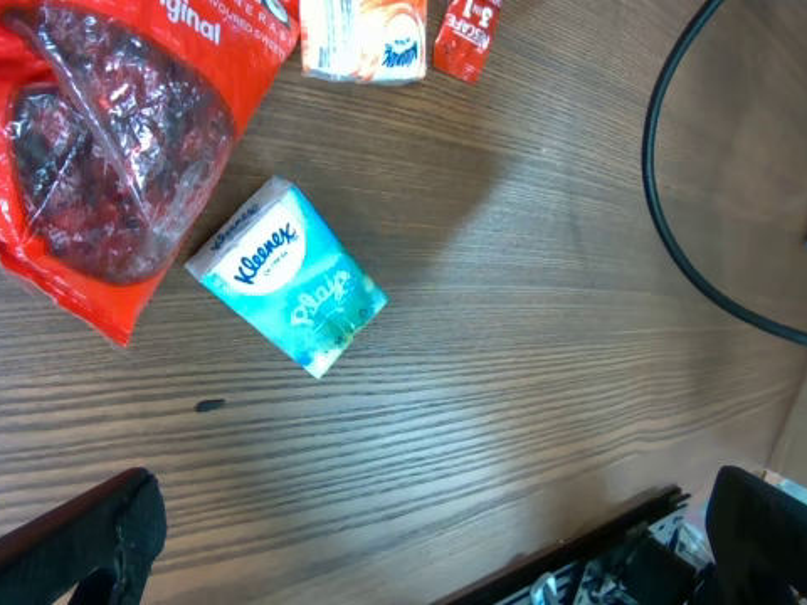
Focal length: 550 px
Q1. Once the image is turned upside down by a half-turn rotation, is the red packet at pixel 463,42 on the right or left of the teal tissue pack?
[a] right
[b] left
A1. b

Q2. From the camera's view, does putting your hand on the right side of the teal tissue pack and pushing move the teal tissue pack toward the red packet at pixel 463,42?
[a] no
[b] yes
A2. a

Q3. Scanning sideways across the image, starting from which edge, right or left, would the red bag at pixel 78,101 turn up later?
[a] left
[b] right
A3. b

